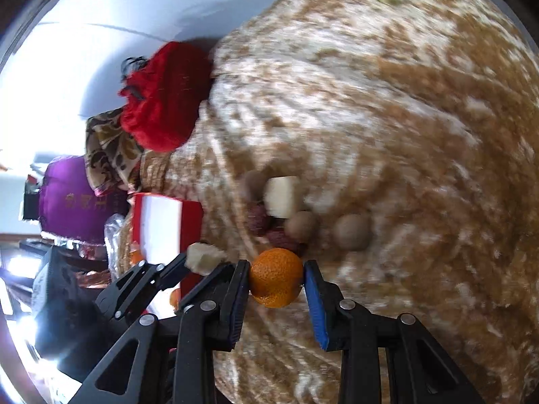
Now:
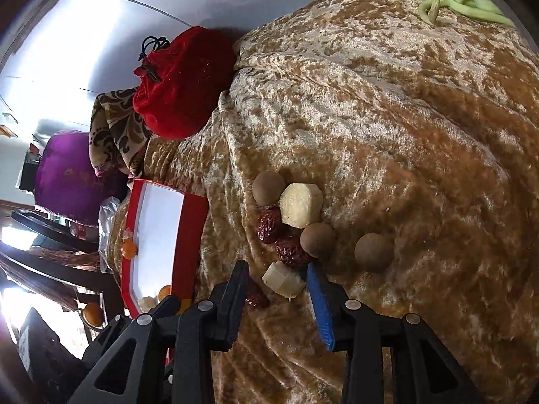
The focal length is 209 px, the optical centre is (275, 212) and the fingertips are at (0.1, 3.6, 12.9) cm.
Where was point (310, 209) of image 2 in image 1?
[292, 199]
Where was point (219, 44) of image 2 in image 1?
[193, 56]
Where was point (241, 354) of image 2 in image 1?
[250, 344]
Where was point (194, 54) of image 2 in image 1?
[172, 69]
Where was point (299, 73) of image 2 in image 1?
[268, 74]
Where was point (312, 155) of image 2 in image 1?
[288, 149]
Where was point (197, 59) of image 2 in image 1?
[175, 74]
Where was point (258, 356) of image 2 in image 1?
[266, 344]
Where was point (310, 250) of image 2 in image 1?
[297, 237]
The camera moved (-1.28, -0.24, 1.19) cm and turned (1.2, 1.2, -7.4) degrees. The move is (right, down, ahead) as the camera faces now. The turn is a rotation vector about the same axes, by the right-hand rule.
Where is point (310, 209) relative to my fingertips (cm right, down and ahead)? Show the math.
Same point in image 1: (292, 199)
Lens distortion: small
Without the rotation = (292, 199) rotated by (-1.2, -1.2, 7.4) degrees = (289, 205)
Shift in x = 289 − 310 = -21 px
Pixels from centre = 289 − 275 = 14 px
Depth = (focal length × move right − pixels from centre × move ahead) / shift = (209 × (-1.28) − 14 × 1.19) / (-21) = (-267.52 − 16.66) / (-21) = -284.18 / (-21) = 13.5 cm
Right of the camera = (x − centre x) × depth / focal length = (310 − 275) × 13.5 / 209 = 2.3 cm
Down from the camera = (y − centre y) × depth / focal length = (209 − 212) × 13.5 / 209 = -0.2 cm
From the fingertips = (right, down, depth) − fingertips = (2.3, -0.2, 13.5) − (0.1, 3.6, 12.9) = (2.2, -3.8, 0.6) cm
Between the fingers? no
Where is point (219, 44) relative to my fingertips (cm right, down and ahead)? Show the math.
Same point in image 1: (193, 56)
Lens distortion: too large to triangulate
Depth ≈ 19.0 cm
Right of the camera ≈ -7.1 cm
Down from the camera ≈ -21.2 cm
From the fingertips = (right, down, depth) − fingertips = (-7.1, -21.2, 19.0) − (0.1, 3.6, 12.9) = (-7.2, -24.8, 6.1) cm
Between the fingers? no
